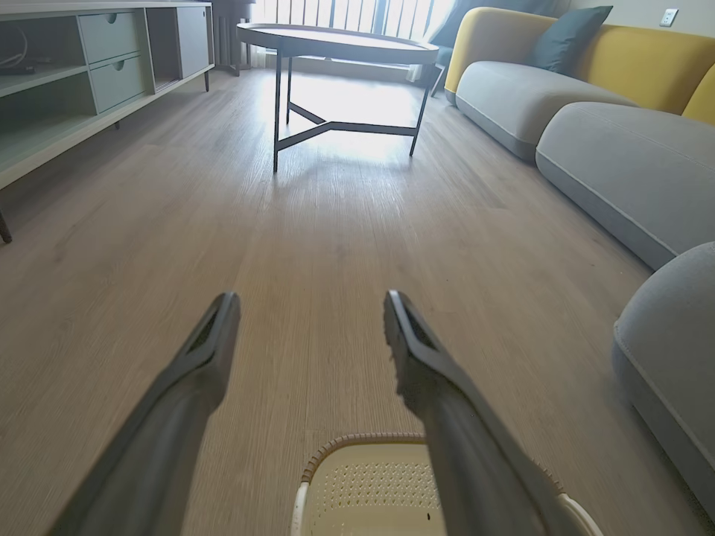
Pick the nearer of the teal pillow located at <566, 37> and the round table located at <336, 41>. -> round table
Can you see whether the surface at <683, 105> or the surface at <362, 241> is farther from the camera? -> surface at <683, 105>
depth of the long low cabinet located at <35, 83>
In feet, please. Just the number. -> 2.8
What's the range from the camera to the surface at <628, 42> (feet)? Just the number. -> 6.0
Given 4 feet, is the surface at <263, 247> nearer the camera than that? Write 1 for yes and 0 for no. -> 1
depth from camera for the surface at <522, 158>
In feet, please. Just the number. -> 5.9
